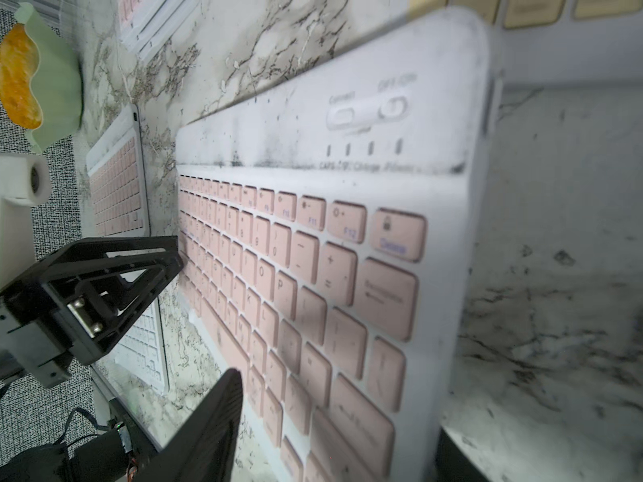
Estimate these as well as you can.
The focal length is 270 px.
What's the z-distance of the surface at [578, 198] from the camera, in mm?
It's 82 mm away.
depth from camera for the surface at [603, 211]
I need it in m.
Approximately 0.079 m.
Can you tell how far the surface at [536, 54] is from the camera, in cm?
About 8.4 cm.
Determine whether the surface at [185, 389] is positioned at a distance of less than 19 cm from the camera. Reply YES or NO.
NO
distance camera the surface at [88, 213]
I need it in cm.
It's roughly 51.3 cm from the lens.
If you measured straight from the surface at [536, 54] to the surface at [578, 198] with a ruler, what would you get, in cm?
My estimate is 4.3 cm.
